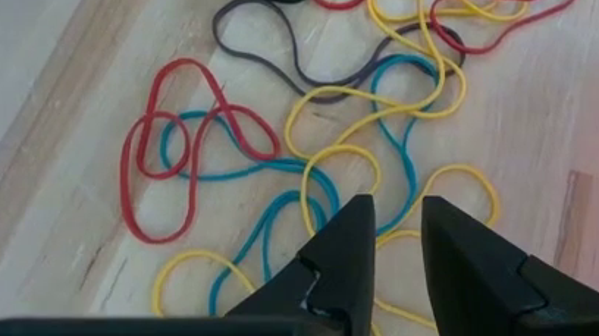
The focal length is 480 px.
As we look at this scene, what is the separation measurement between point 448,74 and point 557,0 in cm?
7.5

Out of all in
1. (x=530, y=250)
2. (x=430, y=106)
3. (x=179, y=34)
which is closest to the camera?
(x=530, y=250)

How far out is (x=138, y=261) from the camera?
211 mm

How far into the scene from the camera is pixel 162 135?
8.80 inches

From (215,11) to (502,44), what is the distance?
14.5cm

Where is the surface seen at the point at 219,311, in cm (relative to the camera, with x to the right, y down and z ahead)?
(-3.1, 5.8, 20.2)

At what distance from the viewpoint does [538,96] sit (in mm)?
215

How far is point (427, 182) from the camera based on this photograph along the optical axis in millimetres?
208

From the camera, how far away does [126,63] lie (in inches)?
9.40

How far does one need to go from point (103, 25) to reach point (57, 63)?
0.091ft

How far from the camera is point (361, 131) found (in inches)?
8.58

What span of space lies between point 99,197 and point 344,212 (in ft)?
0.517

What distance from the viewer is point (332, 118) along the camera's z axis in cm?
22.1

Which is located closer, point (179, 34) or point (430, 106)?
point (430, 106)

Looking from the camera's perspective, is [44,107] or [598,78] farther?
[44,107]

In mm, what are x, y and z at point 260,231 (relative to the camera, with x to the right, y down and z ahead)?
(-16, 27, 210)

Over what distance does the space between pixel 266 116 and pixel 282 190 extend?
0.117 feet

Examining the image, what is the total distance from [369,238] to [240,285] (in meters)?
0.131

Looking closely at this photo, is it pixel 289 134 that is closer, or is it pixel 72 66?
pixel 289 134

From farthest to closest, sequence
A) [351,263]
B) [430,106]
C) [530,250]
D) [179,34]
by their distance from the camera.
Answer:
[179,34] → [430,106] → [530,250] → [351,263]

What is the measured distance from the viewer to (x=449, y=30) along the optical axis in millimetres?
227

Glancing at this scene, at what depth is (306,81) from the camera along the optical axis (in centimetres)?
22.7

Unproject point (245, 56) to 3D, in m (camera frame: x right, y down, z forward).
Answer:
(-0.025, -0.054, 0.234)
